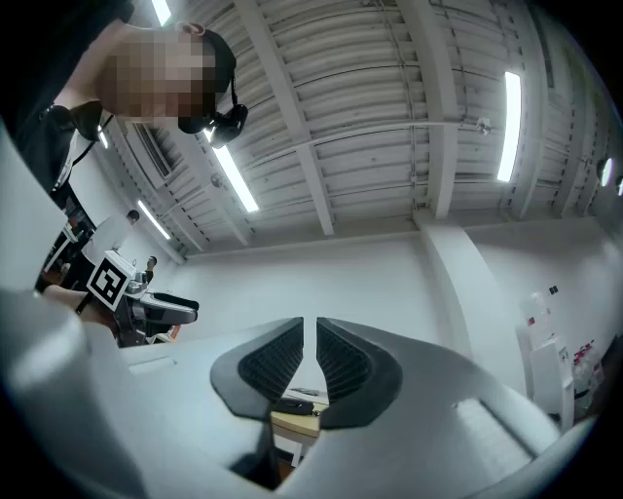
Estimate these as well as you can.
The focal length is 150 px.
Operator: I want the depth gap: how far behind the surface at (196, 140) is the surface at (191, 210)?
A: 183 centimeters
B: 106 centimeters
Robot: B
Operator: So is the surface at (302, 250) further from the camera than 200 centimeters, would you say?
A: No
B: Yes
Robot: B
Operator: Given the surface at (285, 243) and the surface at (366, 204), return the one closer to the camera.
A: the surface at (366, 204)
B: the surface at (285, 243)
Robot: A
